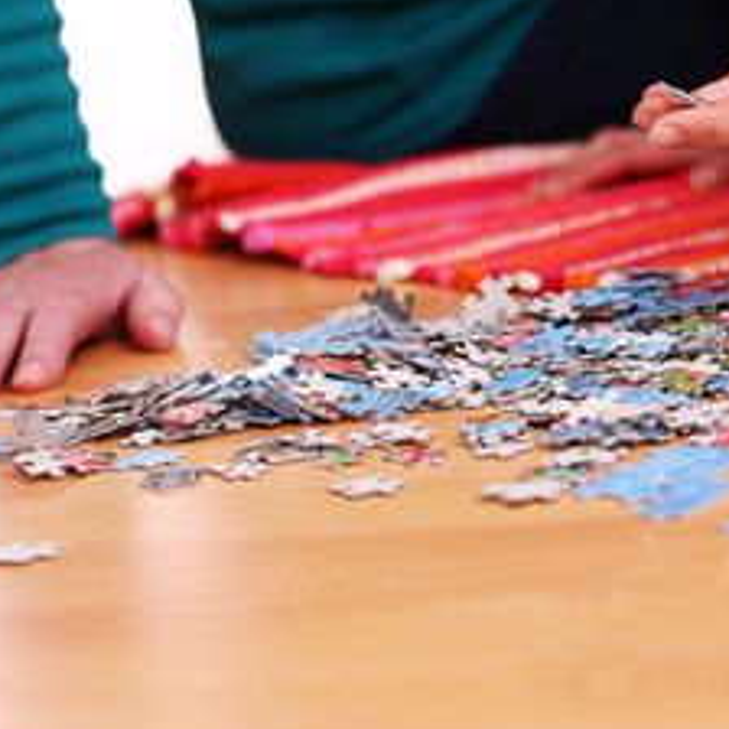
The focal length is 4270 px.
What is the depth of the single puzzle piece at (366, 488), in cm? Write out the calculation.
Endpoints: (330, 490), (402, 483)
True size ≈ 2.4 cm
Size in pixels = √((402 − 330)² + (490 − 483)²) = 72 px
Distance = focal length × true size / size in pixels = 4270 × 2.4 / 72 = 142.3 cm
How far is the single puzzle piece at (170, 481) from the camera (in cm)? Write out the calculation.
Endpoints: (141, 482), (207, 473)
True size ≈ 2.3 cm
Size in pixels = √((207 − 141)² + (482 − 473)²) = 67 px
Distance = focal length × true size / size in pixels = 4270 × 2.3 / 67 = 146.6 cm
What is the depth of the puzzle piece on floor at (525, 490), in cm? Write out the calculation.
Endpoints: (481, 497), (569, 487)
True size ≈ 3.0 cm
Size in pixels = √((569 − 481)² + (497 − 487)²) = 89 px
Distance = focal length × true size / size in pixels = 4270 × 3.0 / 89 = 143.9 cm
